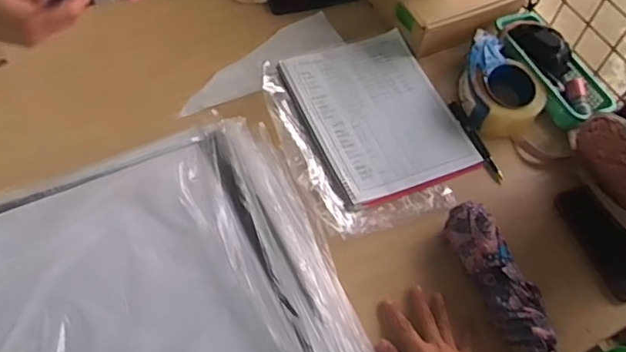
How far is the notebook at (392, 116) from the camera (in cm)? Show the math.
Edges: (345, 44), (417, 187)
Real size ~ 24.1 cm
Size in pixels = sqrt((417 - 345)**2 + (187 - 44)**2) = 160 px
Focal length ~ 570 px
Distance from the camera = focal length * real size / size in pixels = 570 * 24.1 / 160 = 85.9 cm
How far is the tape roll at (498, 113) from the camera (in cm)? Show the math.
Edges: (510, 60), (510, 137)
Real size ~ 11.7 cm
Size in pixels = 137 - 60 = 77 px
Distance from the camera = focal length * real size / size in pixels = 570 * 11.7 / 77 = 86.6 cm
